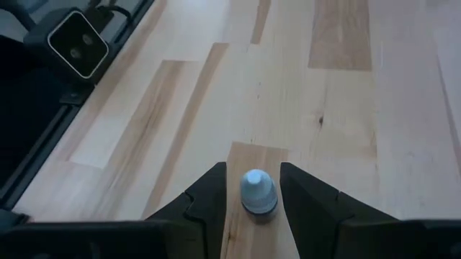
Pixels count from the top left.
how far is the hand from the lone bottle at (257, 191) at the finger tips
0.012 meters.
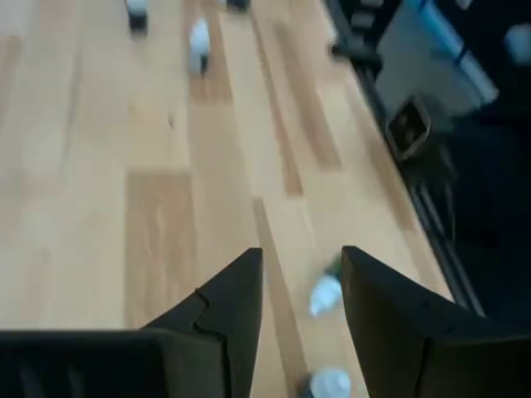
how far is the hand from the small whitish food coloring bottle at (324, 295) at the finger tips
0.130 meters.
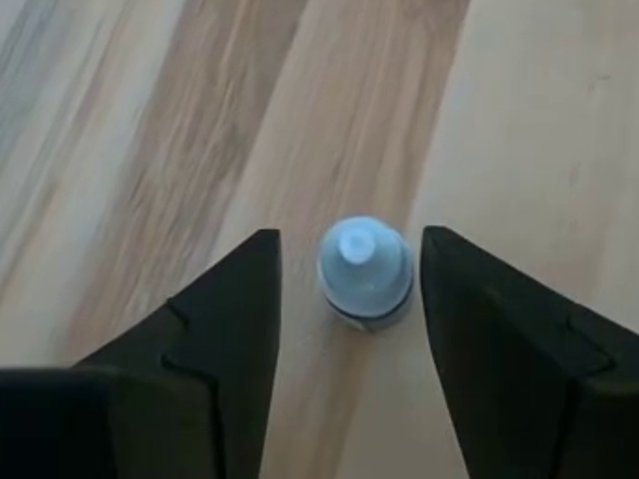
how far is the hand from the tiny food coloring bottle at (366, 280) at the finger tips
0.012 meters.
